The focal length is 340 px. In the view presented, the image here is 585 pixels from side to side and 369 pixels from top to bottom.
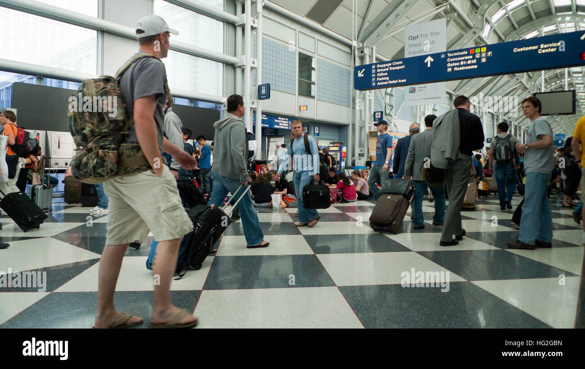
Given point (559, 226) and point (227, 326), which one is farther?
point (559, 226)

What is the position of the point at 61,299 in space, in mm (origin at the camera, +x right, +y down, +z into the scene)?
(-1506, 752, 2219)

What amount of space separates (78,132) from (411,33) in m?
10.9

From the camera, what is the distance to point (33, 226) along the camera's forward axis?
176 inches

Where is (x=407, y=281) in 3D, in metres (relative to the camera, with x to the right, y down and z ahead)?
(0.89, 0.75, 2.63)

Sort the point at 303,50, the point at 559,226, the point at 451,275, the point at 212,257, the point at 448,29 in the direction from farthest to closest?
1. the point at 448,29
2. the point at 303,50
3. the point at 559,226
4. the point at 212,257
5. the point at 451,275

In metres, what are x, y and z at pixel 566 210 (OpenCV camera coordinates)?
(5.71, 0.54, 7.08)

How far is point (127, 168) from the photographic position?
1587 mm

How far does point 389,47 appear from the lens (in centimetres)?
1878

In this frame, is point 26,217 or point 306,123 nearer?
point 26,217

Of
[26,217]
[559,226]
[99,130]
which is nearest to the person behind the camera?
[99,130]

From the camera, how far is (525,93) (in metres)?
33.4

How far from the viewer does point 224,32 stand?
12.8 meters

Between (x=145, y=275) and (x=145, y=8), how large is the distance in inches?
409

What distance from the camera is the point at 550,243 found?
3.86 meters

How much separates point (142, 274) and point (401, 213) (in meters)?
3.39

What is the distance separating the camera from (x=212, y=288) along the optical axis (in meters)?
2.46

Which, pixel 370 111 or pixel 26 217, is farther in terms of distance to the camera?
pixel 370 111

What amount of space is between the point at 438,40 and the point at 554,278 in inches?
353

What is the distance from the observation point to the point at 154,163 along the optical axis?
1610mm

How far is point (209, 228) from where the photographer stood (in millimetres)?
2912

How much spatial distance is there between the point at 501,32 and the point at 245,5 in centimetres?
1849

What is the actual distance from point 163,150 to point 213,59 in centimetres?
1150
